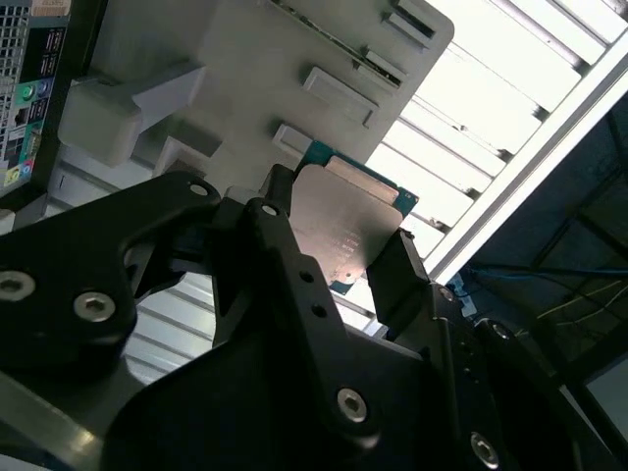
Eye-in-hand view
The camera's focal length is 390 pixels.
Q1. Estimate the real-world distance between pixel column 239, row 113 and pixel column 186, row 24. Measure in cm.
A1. 7.0 cm

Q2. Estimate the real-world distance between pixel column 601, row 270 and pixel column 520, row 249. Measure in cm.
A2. 31.0 cm

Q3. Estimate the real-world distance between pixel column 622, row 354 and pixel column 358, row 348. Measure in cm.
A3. 139.6 cm

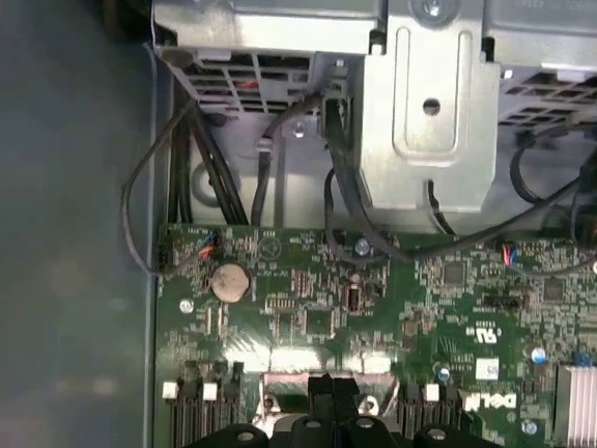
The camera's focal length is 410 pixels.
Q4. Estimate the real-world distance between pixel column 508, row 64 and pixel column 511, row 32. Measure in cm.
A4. 1.1 cm

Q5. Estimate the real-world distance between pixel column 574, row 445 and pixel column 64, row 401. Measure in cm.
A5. 26.3 cm

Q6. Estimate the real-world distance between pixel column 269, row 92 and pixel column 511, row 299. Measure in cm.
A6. 17.3 cm

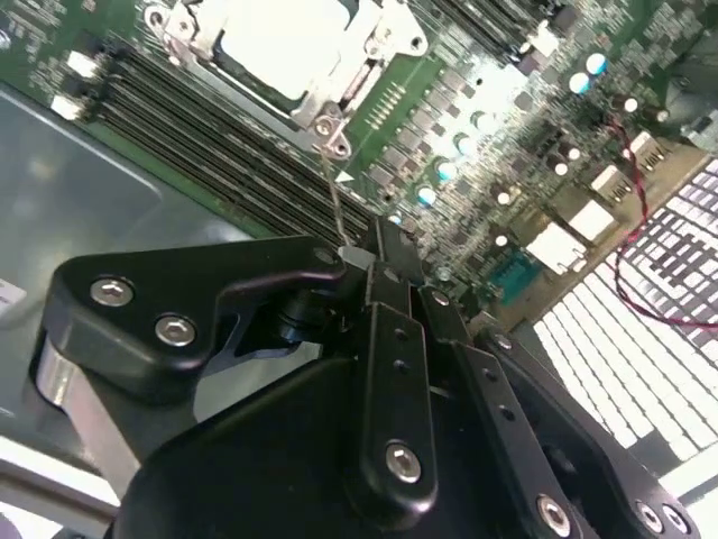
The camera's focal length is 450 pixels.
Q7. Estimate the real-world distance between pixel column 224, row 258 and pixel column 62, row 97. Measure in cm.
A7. 15.3 cm

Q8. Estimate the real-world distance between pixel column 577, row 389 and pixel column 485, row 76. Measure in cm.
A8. 13.7 cm

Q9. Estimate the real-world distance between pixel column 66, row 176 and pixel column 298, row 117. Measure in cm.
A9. 10.1 cm

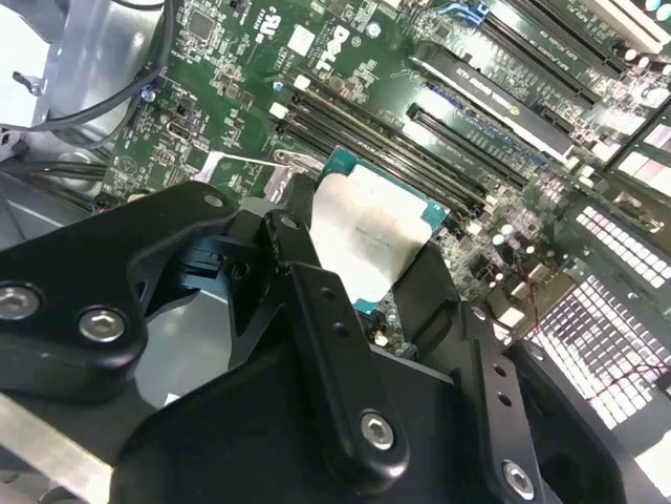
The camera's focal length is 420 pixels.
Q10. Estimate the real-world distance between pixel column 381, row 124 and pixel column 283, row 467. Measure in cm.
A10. 23.6 cm

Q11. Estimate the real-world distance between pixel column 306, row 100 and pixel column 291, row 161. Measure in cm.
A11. 4.0 cm

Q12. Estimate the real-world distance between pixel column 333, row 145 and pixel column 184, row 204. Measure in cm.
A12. 18.4 cm

